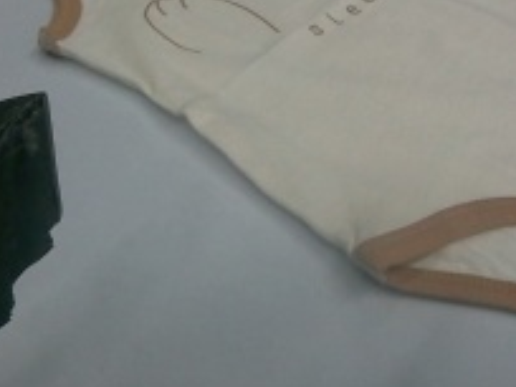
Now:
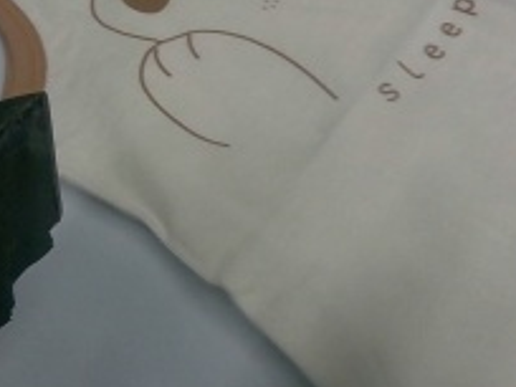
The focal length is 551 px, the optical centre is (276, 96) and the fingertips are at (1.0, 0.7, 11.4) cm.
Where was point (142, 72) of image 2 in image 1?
[147, 12]
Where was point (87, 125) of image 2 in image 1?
[106, 37]
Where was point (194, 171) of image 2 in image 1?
[174, 62]
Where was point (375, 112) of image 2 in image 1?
[304, 40]
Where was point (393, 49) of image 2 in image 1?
[324, 6]
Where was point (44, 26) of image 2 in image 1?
out of view
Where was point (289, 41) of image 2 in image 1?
[251, 1]
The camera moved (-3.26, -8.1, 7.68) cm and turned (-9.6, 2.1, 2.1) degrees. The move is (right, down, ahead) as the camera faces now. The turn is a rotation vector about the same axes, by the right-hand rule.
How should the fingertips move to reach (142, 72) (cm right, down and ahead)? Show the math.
In image 1: (147, 12)
Lens distortion: small
Without the rotation = (147, 12) rotated by (9.6, -2.1, -2.1) degrees = (115, -82)
Parallax in y = -82 - 72 = -154 px
Pixels from centre = -82 - 96 = -178 px
Depth = (focal length · move down - pixels from centre · move ahead) / parallax = (551 · (-8.1) - (-178) · 7.68) / (-154) = (-4463.1 - (-1367.04)) / (-154) = -3096.06 / (-154) = 20.1 cm
Right of the camera = (x - centre x) · depth / focal length = (142 - 276) · 20.1 / 551 = -4.9 cm
Down from the camera = (y - centre y) · depth / focal length = (72 - 96) · 20.1 / 551 = -0.9 cm
Offset = (right, down, depth) - fingertips = (-4.9, -0.9, 20.1) - (1.0, 0.7, 11.4) = (-5.9, -1.6, 8.7) cm
Between the fingers? no
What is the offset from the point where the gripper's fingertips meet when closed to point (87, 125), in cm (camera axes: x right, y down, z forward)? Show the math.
In image 1: (106, 37)
Lens distortion: small
Without the rotation = (106, 37) rotated by (9.6, -2.1, -2.1) degrees = (74, -53)
Parallax in y = -53 - 125 = -178 px
Pixels from centre = -53 - 96 = -149 px
Depth = (focal length · move down - pixels from centre · move ahead) / parallax = (551 · (-8.1) - (-149) · 7.68) / (-178) = (-4463.1 - (-1144.32)) / (-178) = -3318.78 / (-178) = 18.6 cm
Right of the camera = (x - centre x) · depth / focal length = (87 - 276) · 18.6 / 551 = -6.4 cm
Down from the camera = (y - centre y) · depth / focal length = (125 - 96) · 18.6 / 551 = 1.0 cm
Offset = (right, down, depth) - fingertips = (-6.4, 1.0, 18.6) - (1.0, 0.7, 11.4) = (-7.4, 0.3, 7.2) cm
Between the fingers? no
